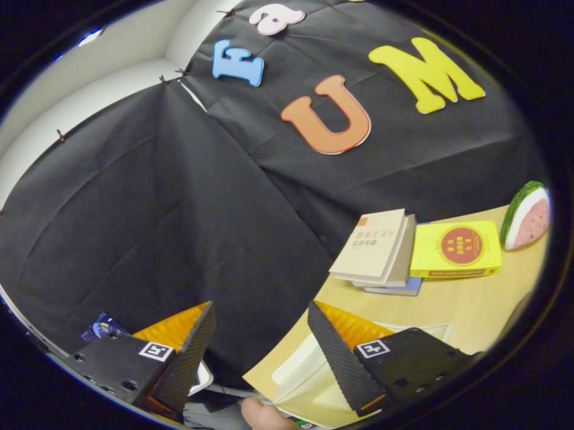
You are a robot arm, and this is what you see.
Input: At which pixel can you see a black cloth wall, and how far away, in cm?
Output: column 147, row 209, 72.7cm
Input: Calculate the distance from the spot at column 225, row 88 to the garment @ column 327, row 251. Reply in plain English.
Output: I don't see any garment in this image.
